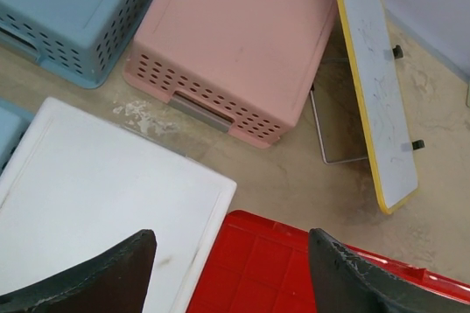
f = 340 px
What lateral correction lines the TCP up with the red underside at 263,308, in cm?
Right 2.2 cm
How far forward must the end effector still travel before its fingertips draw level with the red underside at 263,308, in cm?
4.7 cm
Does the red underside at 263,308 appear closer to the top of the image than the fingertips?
No
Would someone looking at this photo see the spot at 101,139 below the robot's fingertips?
No
